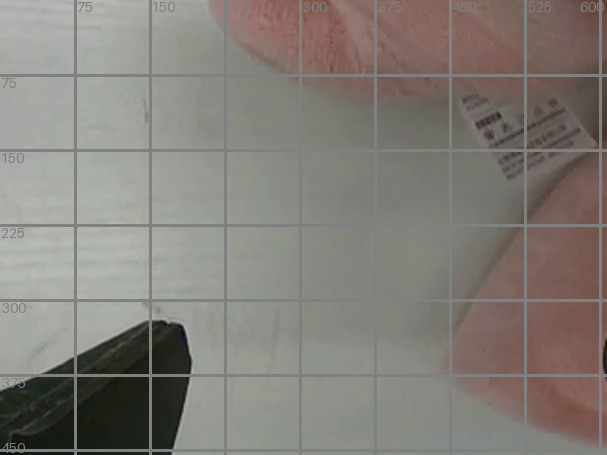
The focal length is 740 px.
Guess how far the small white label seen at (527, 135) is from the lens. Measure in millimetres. 216 millimetres
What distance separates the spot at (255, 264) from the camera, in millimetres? 226 millimetres
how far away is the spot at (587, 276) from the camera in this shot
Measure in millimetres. 215 millimetres
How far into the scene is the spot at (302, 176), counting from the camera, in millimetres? 217 millimetres
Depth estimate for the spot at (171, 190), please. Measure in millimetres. 216 millimetres
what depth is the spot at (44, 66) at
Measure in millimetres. 201 millimetres
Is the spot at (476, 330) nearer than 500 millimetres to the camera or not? yes
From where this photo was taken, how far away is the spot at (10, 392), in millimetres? 106 millimetres
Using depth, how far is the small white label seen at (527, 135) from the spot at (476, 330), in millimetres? 63 millimetres
